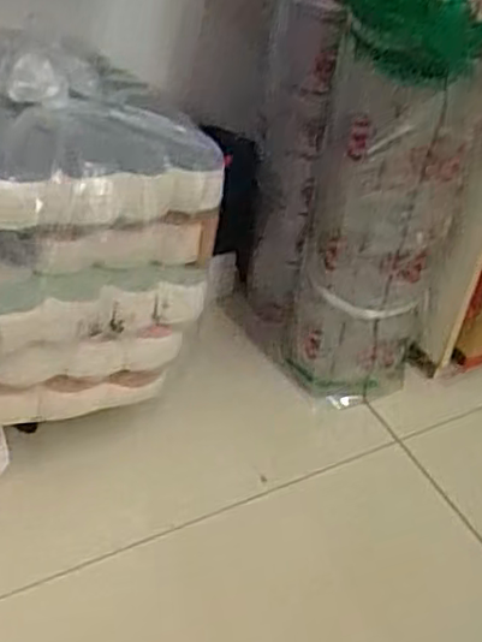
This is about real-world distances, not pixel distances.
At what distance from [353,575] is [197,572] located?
0.847ft

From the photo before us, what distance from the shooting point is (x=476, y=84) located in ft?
3.782

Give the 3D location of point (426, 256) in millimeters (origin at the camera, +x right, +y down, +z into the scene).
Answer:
(296, -101, 1357)

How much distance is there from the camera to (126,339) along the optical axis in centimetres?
120.4

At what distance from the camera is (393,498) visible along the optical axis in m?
1.399

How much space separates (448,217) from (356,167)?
0.607 ft

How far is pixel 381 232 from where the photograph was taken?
1.311 meters

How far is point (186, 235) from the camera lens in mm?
1211

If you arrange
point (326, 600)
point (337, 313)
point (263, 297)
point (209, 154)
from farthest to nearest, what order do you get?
point (263, 297) > point (337, 313) > point (326, 600) > point (209, 154)

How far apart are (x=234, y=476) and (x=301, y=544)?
0.507ft

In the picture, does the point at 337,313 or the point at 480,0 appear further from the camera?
the point at 337,313

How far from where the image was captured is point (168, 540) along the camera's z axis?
1288 mm

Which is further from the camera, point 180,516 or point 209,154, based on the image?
point 180,516

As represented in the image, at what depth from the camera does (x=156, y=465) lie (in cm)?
136.0

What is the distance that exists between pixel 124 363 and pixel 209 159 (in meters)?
0.318

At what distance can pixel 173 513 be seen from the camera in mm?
1309

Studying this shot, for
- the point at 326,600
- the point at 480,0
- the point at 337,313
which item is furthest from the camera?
the point at 337,313

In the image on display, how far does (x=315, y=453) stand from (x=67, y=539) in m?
0.454

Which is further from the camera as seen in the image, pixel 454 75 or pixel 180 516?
pixel 180 516

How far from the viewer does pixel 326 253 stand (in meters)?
1.380

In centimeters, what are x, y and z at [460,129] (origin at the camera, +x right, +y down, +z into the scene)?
(30.7, -26.6, 120.4)

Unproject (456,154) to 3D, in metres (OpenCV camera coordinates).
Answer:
(0.311, -0.239, 1.241)

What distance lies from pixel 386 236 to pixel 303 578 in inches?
21.97
